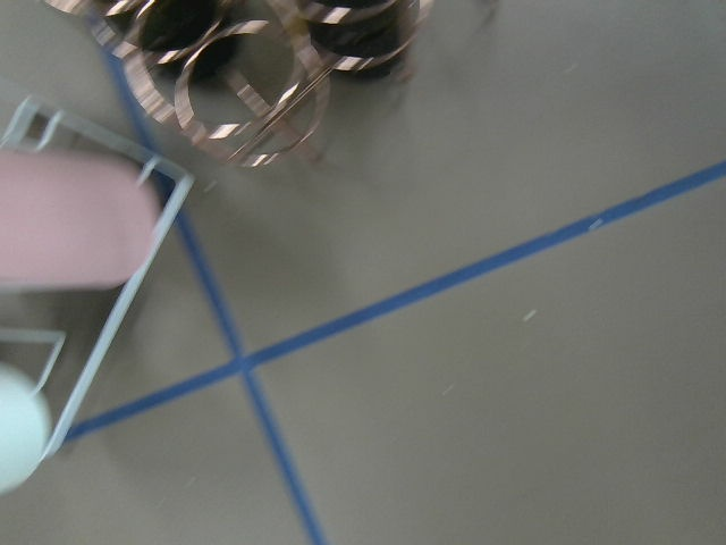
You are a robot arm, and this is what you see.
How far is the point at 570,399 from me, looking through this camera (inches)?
Approximately 14.0 in.
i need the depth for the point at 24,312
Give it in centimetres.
Approximately 37.9 cm.
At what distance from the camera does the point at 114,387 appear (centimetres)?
Approximately 37.5 cm.
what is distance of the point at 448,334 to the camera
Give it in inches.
Approximately 14.2 in.
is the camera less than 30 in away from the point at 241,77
Yep.
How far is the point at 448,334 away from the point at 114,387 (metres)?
Approximately 0.240 m.
